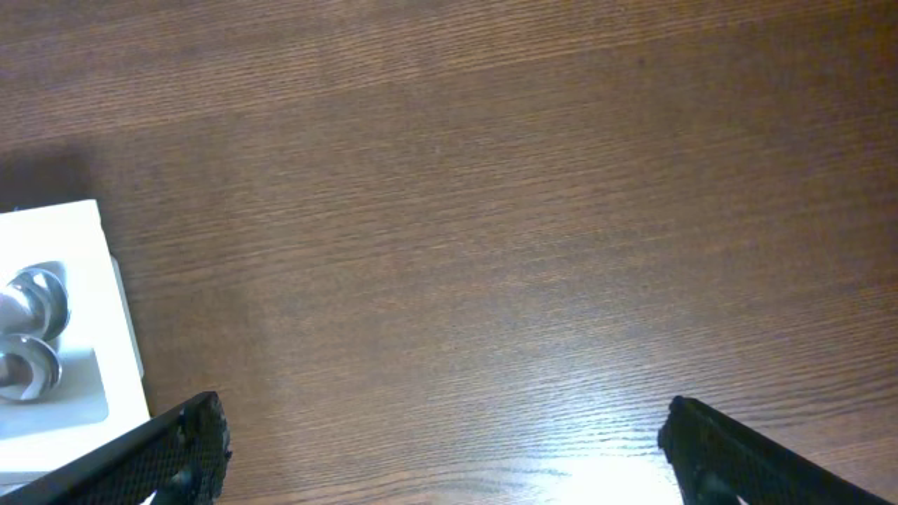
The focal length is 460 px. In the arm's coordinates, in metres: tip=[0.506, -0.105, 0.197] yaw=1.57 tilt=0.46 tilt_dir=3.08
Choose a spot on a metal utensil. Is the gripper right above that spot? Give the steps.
Metal utensil: pixel (30, 359)
Spot straight below the gripper: (437, 313)
Offset right in the image: about -0.224 m
Offset up in the image: about -0.023 m
Image right, in the arm's axes = (cos(yaw), sin(yaw)) = (cos(1.57), sin(1.57)) = (0.001, 1.000)
Image up, in the arm's axes = (-sin(yaw), cos(yaw)) = (-1.000, 0.001)
Move = offset right * image right + offset up * image up = -0.224 * (0.001, 1.000) + (-0.023) * (-1.000, 0.001) = (0.023, -0.224) m
Goal = tip + move = (0.506, -0.105) + (0.023, -0.224) = (0.529, -0.329) m
Distance to move = sqrt(0.023^2 + (-0.224)^2) = 0.225 m
Lined up (within 0.02 m)? 0.225 >= 0.02, so no
